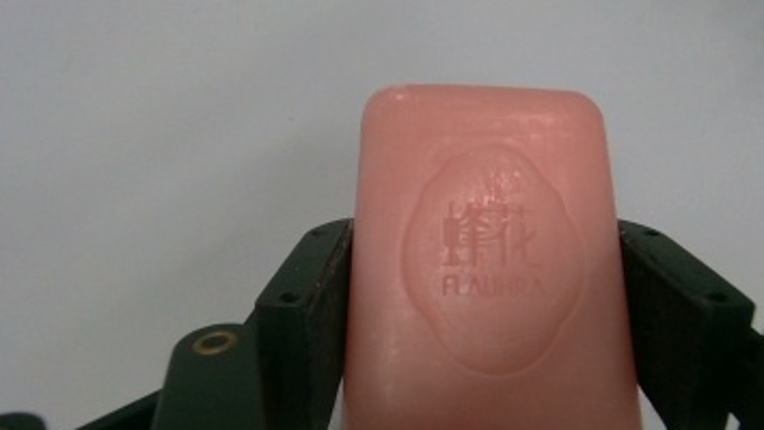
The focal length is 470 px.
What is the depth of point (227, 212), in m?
0.146
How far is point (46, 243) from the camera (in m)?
0.139
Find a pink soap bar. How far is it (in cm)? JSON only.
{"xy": [490, 394], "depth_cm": 7.0}
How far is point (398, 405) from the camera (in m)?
0.070
